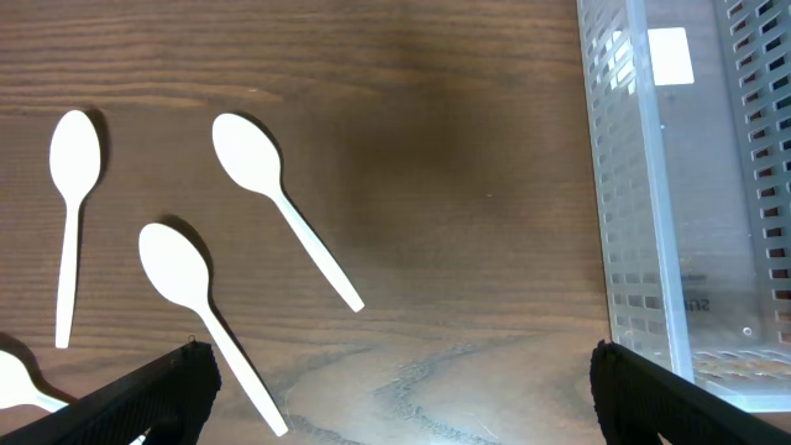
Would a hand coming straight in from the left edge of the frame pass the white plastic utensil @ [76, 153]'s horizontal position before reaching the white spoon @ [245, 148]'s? Yes.
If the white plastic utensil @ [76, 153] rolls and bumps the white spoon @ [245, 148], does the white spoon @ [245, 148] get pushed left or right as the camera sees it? Right.
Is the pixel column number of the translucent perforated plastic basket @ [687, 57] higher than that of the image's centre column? Yes.
